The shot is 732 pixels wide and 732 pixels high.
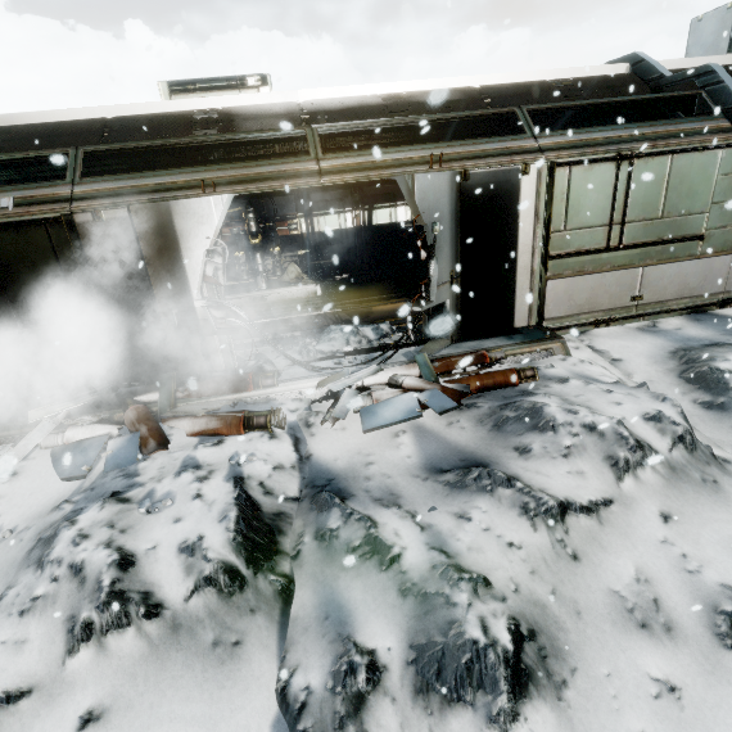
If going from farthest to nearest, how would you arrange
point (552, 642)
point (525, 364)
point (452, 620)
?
point (525, 364) > point (552, 642) > point (452, 620)

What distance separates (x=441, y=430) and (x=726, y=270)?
6.65m

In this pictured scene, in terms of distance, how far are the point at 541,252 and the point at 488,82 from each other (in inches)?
169

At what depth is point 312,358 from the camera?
22.9ft

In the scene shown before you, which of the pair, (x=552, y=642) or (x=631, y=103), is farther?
(x=631, y=103)

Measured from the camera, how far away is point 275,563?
3.72 meters

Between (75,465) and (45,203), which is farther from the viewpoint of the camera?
(45,203)

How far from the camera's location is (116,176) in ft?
19.4

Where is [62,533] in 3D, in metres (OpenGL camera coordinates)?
(-2.62, -1.44, -3.47)

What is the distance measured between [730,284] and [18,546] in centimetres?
1138

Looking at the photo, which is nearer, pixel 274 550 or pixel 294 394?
pixel 274 550

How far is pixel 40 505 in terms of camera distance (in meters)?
4.55

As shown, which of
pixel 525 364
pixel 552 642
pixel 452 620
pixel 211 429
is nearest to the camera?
pixel 452 620

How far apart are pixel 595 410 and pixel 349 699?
3736mm

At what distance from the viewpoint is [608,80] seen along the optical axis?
868 cm

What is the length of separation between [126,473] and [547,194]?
7.27 m

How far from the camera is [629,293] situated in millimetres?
7524

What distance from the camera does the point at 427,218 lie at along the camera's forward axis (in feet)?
19.0

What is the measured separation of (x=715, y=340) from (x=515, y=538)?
5.61m

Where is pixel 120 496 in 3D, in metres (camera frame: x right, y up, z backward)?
(-2.46, -1.30, -4.04)

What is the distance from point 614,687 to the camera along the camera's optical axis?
9.96 ft

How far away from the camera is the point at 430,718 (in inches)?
111

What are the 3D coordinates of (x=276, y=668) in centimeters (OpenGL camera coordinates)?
(-69, -231, -316)
